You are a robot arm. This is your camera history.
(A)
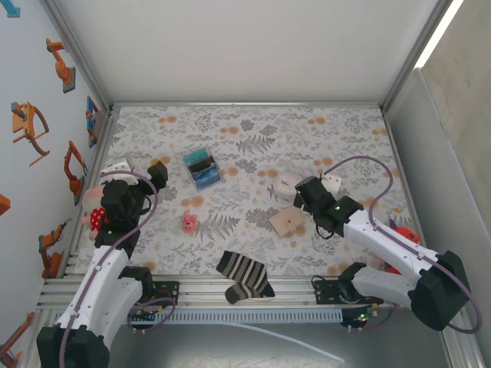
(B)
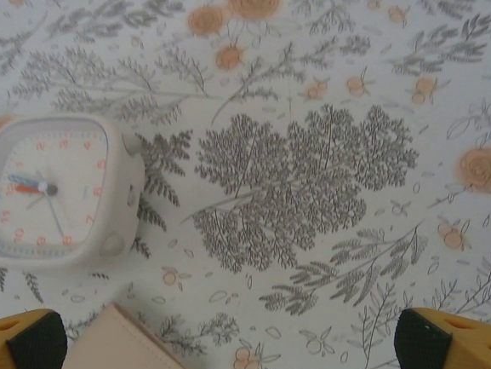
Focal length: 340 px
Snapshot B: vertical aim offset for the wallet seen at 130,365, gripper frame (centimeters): 9.7 down
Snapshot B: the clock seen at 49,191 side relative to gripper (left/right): left
